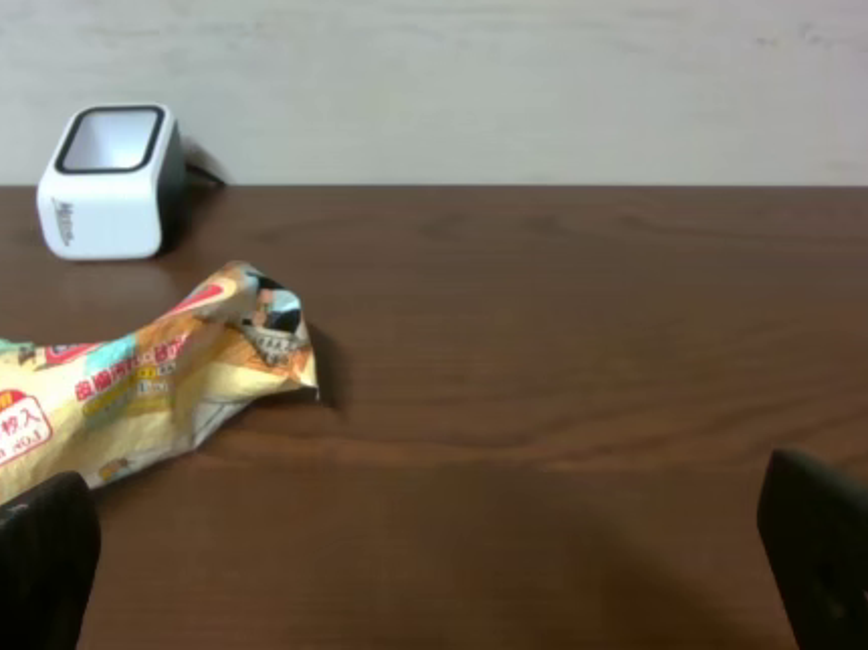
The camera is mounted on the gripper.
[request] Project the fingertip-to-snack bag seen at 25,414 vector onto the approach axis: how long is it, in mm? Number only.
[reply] 137
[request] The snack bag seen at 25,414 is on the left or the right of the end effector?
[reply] left
